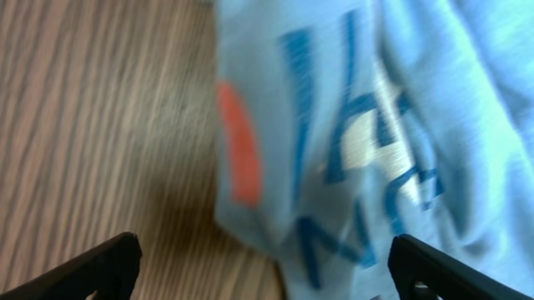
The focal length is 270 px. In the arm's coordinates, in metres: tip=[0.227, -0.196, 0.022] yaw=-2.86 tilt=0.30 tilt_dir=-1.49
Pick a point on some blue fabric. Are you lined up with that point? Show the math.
Blue fabric: at (394, 137)
Going straight down, the gripper lands at: (260, 214)
Offset right in the image ≈ 0.052 m
Offset up in the image ≈ 0.038 m
Image right, in the arm's axes = (cos(yaw), sin(yaw)) = (cos(-2.86), sin(-2.86)) = (-0.961, -0.278)
Image up, in the arm's axes = (-sin(yaw), cos(yaw)) = (0.278, -0.961)
Move = offset right × image right + offset up × image up = 0.052 × (-0.961, -0.278) + 0.038 × (0.278, -0.961) = (-0.039, -0.051) m
Target = tip + move = (0.227, -0.196) + (-0.039, -0.051) = (0.188, -0.247) m
Length of the move = √((-0.039)² + (-0.051)²) = 0.064 m
Lined up (within 0.02 m)? 0.064 ≥ 0.02, so no
